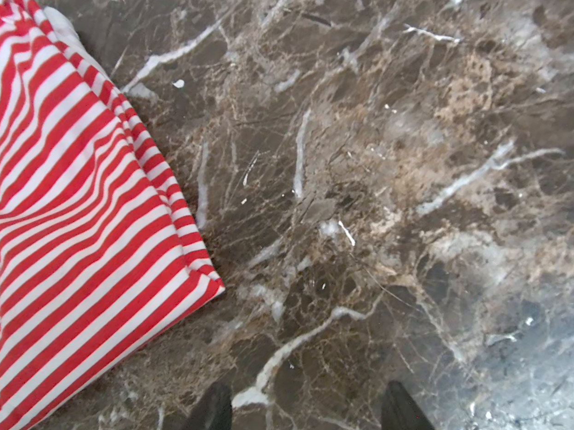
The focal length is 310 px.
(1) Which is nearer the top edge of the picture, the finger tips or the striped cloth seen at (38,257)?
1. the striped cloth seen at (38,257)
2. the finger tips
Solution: 1
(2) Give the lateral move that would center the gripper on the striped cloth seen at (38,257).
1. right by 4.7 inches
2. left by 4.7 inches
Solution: 2
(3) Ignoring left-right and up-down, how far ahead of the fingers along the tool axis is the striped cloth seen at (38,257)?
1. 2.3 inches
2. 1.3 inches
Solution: 1
